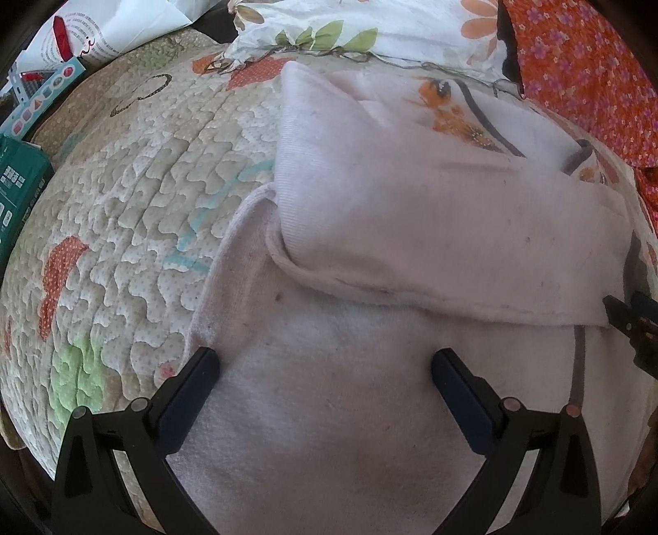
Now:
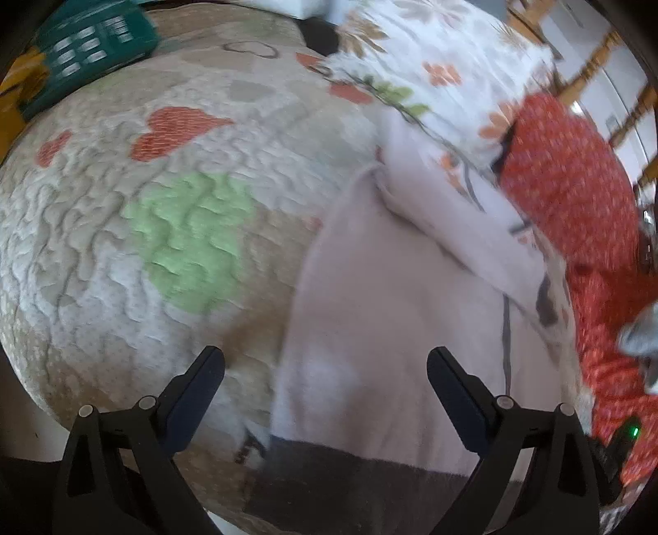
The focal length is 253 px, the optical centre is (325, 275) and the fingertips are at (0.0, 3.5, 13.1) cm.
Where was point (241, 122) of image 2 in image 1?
[100, 232]
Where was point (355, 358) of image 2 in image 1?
out of view
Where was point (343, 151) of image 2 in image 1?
[233, 178]
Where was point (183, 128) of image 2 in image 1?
[60, 277]
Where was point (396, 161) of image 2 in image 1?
[290, 160]
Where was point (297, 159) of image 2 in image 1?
[157, 250]
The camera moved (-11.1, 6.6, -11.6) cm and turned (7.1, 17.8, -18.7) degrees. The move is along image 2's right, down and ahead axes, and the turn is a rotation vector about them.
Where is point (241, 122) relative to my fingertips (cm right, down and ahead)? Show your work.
In image 1: (100, 232)
Lens distortion: too large to triangulate
Estimated depth ≈ 20.0 cm
Right of the camera ≈ -8.0 cm
Down from the camera ≈ -14.6 cm
Offset = (right, down, depth) - fingertips = (-8.0, -14.6, 20.0) - (0.0, 3.5, 13.1) = (-8.0, -18.1, 6.9) cm
Between the fingers? no
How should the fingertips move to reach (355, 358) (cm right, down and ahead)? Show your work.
In image 1: out of view, so can't triangulate
Estimated depth ≈ 14.6 cm
Right of the camera ≈ 1.8 cm
Down from the camera ≈ 5.0 cm
Offset = (right, down, depth) - fingertips = (1.8, 5.0, 14.6) - (0.0, 3.5, 13.1) = (1.8, 1.5, 1.5) cm
Between the fingers? no
